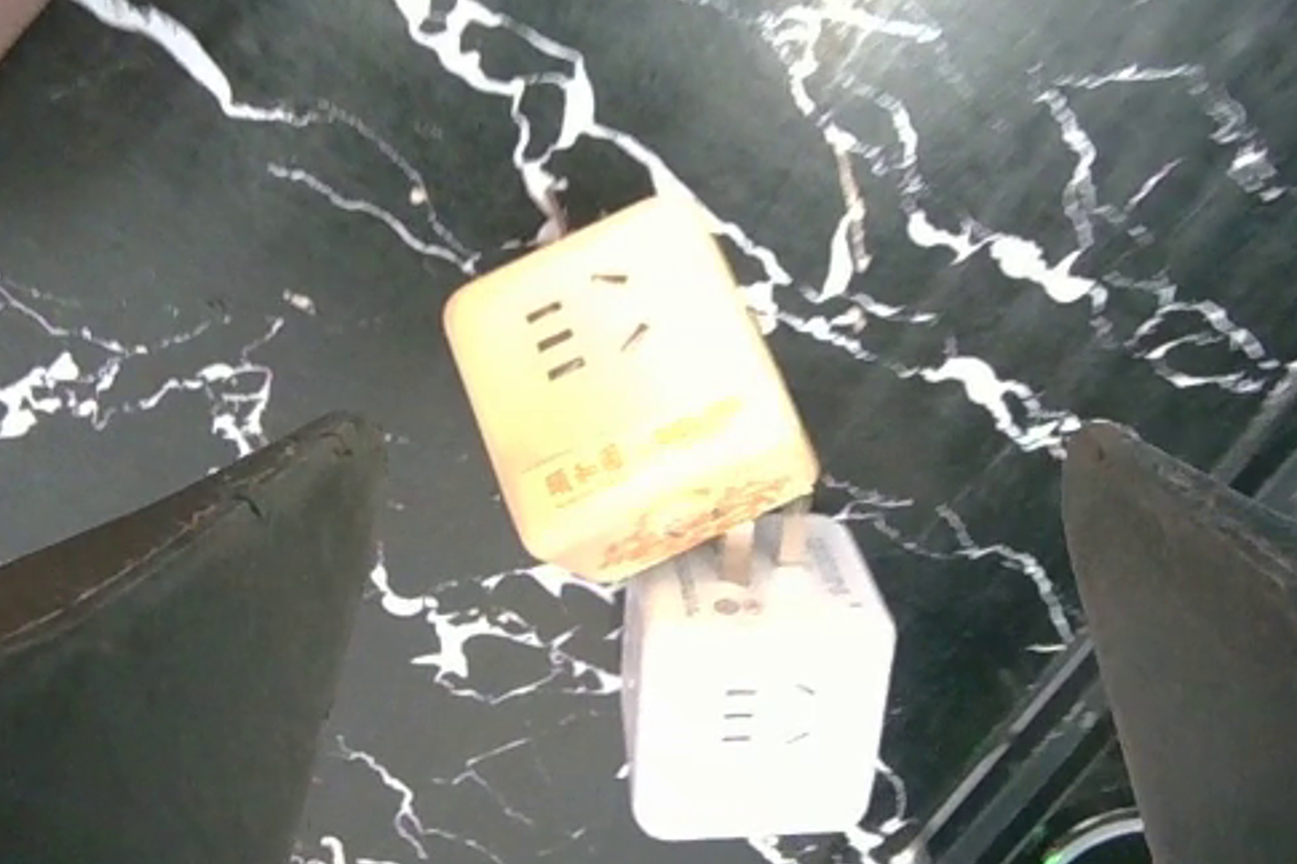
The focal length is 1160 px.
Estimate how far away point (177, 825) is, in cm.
9.7
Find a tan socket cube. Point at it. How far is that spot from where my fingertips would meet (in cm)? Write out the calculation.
Where the fingertips would meet: at (717, 443), depth ~ 14.9 cm
Tan socket cube: at (635, 413), depth ~ 21.6 cm
Ahead = object depth - fingertip depth = 21.6 - 14.9 = 6.7 cm
Right of the fingertips ~ -1.6 cm
Down from the fingertips ~ 0.2 cm
Total distance = sqrt(ahead**2 + right**2 + down**2) = sqrt(6.7**2 + (-1.6)**2 + 0.2**2) = 6.9 cm
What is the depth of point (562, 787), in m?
0.327
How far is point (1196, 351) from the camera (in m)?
0.311
